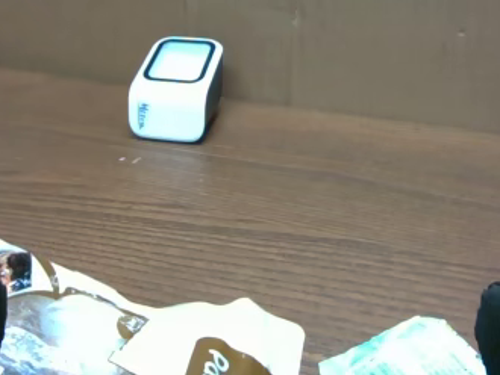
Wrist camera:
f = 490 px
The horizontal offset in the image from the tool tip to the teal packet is 9 cm to the right.
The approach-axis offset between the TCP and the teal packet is 11 cm.
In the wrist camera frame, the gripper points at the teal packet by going down.
